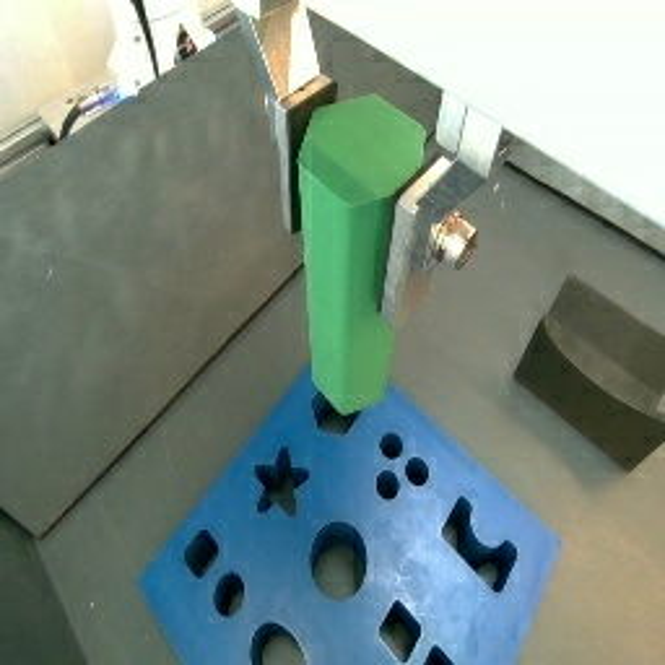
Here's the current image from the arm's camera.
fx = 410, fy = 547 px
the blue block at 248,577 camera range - 307 mm
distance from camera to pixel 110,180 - 334 mm
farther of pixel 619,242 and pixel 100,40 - Pixel 100,40
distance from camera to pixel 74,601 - 349 mm
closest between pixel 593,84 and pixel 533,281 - Pixel 593,84
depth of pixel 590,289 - 405 mm
